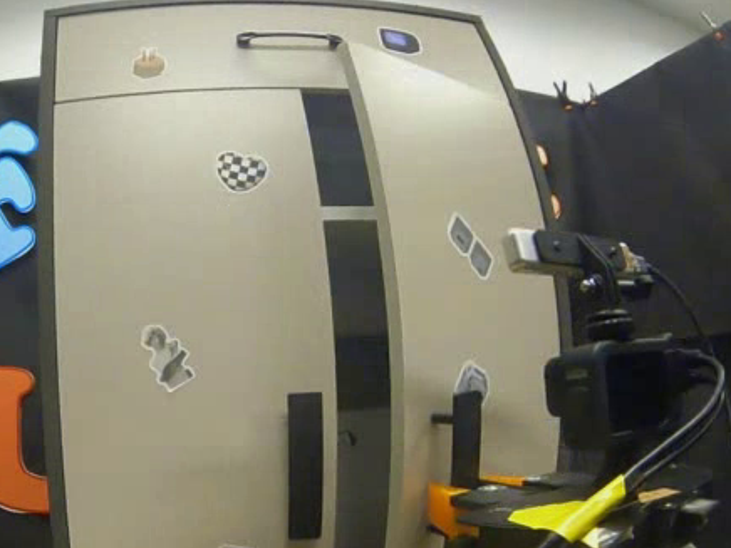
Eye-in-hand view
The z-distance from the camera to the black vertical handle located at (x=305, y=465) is forty-three centimetres.
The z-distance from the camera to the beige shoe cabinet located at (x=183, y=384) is forty-four centimetres.
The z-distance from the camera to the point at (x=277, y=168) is fifty-one centimetres.
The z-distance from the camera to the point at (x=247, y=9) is fifty-six centimetres.
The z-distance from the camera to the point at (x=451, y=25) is sixty-five centimetres.
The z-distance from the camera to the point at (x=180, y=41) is fifty-two centimetres.
